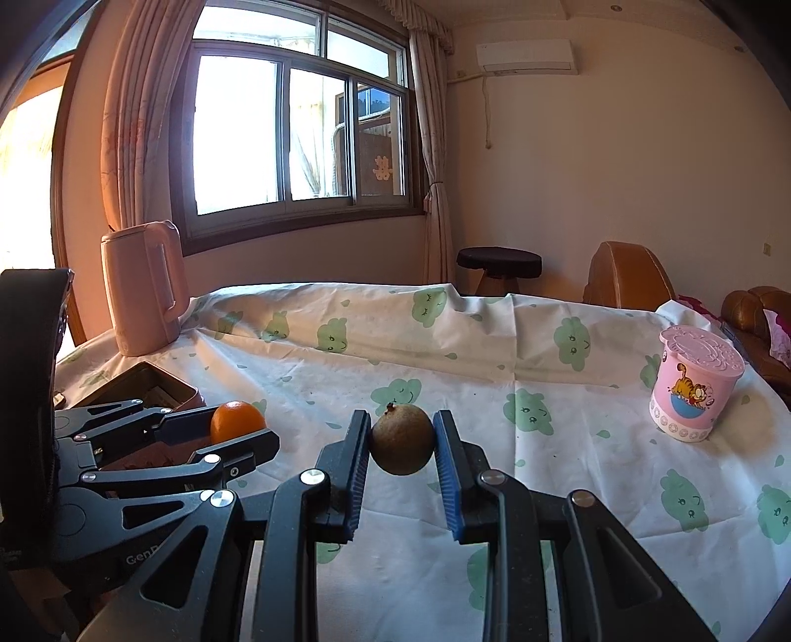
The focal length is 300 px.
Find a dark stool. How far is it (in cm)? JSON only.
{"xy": [500, 262], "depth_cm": 180.4}
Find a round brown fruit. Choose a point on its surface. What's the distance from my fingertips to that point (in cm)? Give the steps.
Where the fingertips would meet: at (401, 423), depth ≈ 12.9 cm
Round brown fruit: at (402, 440), depth ≈ 10.3 cm
Forward = object depth - fingertip depth = 10.3 - 12.9 = -2.6 cm
Right of the fingertips ≈ 0.0 cm
Down from the fingertips ≈ -0.1 cm
Total distance = √(forward² + right² + down²) = √((-2.6)² + 0.0² + (-0.1)²) = 2.6 cm
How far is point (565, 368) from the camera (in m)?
0.286
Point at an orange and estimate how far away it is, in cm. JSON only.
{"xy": [238, 420], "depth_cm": 14.7}
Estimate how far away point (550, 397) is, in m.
0.263
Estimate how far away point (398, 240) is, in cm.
204.1
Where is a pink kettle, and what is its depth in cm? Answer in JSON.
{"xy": [144, 292], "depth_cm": 35.7}
